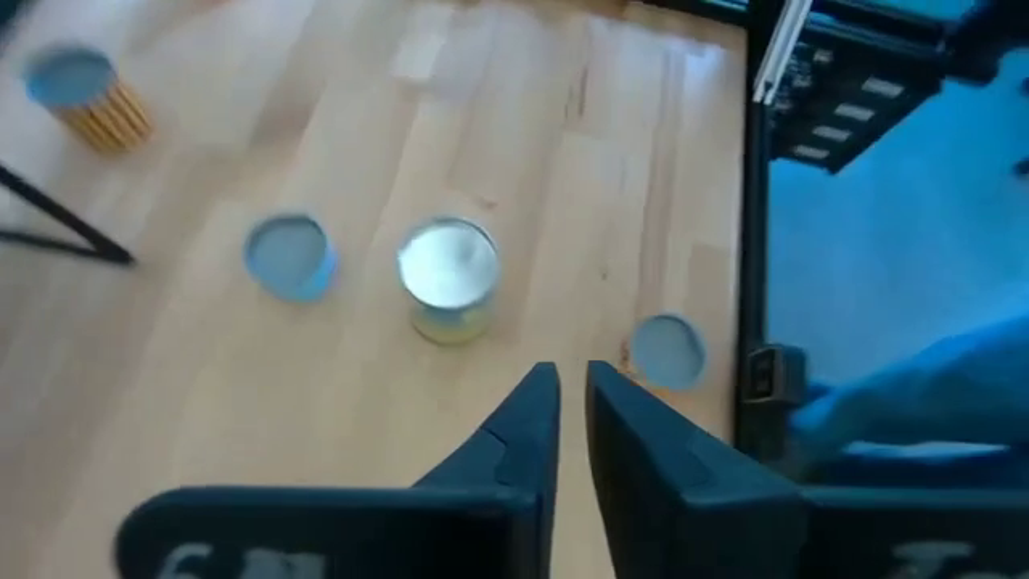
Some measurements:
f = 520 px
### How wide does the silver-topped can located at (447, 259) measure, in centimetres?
I'd estimate 6.4 cm.

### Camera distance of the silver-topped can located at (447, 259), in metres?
The camera is 0.355 m from the silver-topped can located at (447, 259).

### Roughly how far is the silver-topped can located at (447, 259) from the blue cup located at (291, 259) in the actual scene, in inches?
Close to 5.8 in.

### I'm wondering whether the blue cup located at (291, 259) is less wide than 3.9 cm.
No

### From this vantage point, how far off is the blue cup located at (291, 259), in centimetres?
About 41.6 cm from the camera.

